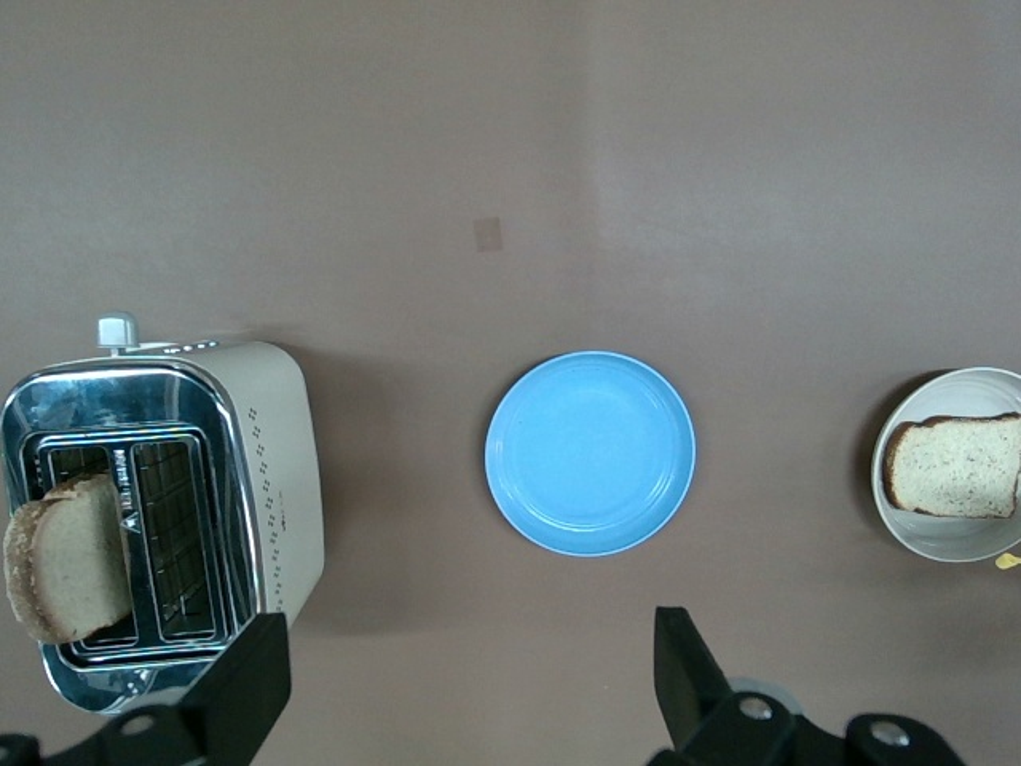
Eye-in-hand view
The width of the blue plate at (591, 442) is 198 mm.
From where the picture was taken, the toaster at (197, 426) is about 398 mm away.
